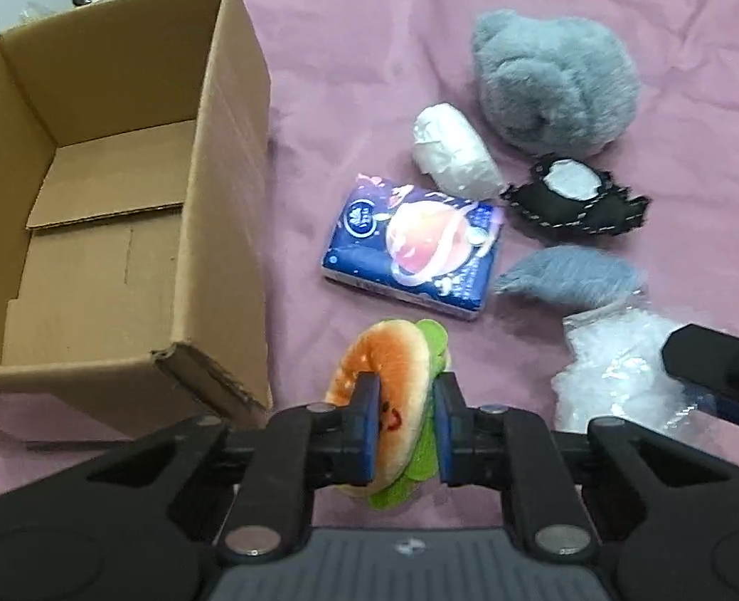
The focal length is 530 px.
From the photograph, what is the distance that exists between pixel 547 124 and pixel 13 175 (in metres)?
0.29

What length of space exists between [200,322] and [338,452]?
2.51 inches

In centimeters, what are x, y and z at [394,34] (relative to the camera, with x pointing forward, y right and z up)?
(31.4, 1.4, 17.2)

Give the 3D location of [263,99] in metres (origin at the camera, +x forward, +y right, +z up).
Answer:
(0.248, -0.054, 0.099)

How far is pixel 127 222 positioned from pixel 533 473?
0.24m

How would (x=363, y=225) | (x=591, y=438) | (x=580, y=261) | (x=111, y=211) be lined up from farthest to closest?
1. (x=111, y=211)
2. (x=363, y=225)
3. (x=580, y=261)
4. (x=591, y=438)

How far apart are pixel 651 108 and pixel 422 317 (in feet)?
0.68

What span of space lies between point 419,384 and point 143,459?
74 mm

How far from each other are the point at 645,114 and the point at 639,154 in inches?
1.57

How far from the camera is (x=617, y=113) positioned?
23.3 cm

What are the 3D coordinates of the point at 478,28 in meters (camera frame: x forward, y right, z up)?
(0.256, 0.058, 0.146)

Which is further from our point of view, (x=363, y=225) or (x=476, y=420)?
(x=363, y=225)

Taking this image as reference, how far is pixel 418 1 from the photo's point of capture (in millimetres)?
330

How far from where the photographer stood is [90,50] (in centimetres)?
23.2

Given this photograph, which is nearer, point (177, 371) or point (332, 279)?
point (177, 371)

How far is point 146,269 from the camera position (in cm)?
24.3

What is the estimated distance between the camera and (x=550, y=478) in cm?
7.6

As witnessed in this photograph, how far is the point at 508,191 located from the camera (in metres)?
0.24

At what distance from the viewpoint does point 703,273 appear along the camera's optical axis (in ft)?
0.72

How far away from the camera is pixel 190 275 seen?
0.461 ft

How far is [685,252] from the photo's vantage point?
0.23 meters

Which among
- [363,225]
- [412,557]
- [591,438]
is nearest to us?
[412,557]

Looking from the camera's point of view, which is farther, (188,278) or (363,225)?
(363,225)
